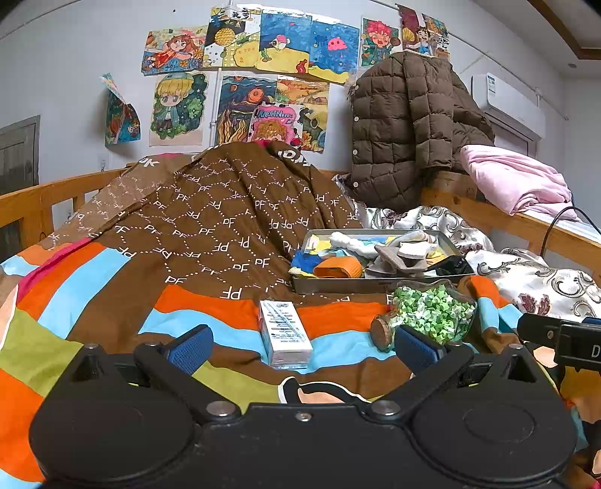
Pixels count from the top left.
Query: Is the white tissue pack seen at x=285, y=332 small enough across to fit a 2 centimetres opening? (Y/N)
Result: N.
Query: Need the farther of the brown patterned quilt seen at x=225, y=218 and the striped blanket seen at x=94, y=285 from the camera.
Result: The brown patterned quilt.
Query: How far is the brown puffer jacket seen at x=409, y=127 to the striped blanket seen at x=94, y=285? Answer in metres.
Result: 1.040 metres.
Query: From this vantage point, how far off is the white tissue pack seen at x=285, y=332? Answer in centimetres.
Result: 37.0 centimetres.
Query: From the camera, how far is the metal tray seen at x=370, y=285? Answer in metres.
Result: 0.506 metres.
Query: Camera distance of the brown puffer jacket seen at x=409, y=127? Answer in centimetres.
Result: 90.6 centimetres.
